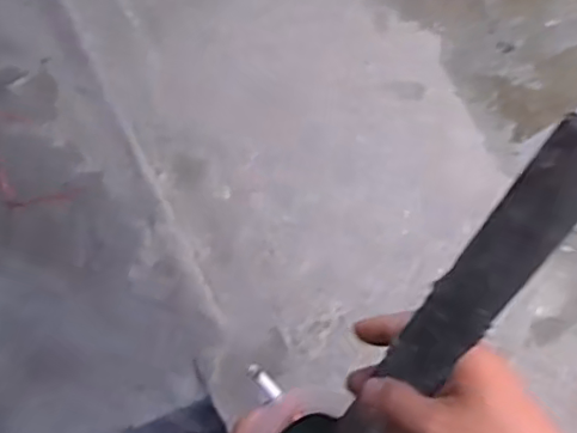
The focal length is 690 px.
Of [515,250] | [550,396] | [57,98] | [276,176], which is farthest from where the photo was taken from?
[57,98]

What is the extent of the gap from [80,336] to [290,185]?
23.86 inches

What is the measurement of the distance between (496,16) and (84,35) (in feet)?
4.06

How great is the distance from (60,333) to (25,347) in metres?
0.09

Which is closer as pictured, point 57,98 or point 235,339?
point 235,339

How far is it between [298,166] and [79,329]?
2.117ft

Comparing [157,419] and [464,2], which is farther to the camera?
[464,2]

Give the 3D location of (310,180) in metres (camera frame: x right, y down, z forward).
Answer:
(0.053, -0.091, 1.722)

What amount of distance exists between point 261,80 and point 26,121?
635 mm

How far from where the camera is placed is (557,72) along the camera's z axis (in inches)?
76.31

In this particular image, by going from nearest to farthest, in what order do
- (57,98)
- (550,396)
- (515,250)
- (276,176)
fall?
(515,250), (550,396), (276,176), (57,98)

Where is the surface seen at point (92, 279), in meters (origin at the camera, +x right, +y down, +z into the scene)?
(-0.457, 0.146, 1.626)

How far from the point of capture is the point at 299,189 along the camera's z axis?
170.8 cm

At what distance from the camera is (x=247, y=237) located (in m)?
1.61

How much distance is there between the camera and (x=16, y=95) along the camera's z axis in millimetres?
1874

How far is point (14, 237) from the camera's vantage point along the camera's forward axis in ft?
5.52

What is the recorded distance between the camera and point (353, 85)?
1.86 metres

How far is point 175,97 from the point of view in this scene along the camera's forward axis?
1.82 meters

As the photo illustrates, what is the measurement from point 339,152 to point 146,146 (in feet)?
1.63

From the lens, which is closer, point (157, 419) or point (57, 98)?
point (157, 419)

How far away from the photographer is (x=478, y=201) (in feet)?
5.57

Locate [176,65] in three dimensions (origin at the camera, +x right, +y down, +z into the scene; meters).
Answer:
(-0.302, -0.407, 1.868)

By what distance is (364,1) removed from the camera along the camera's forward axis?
6.725 ft
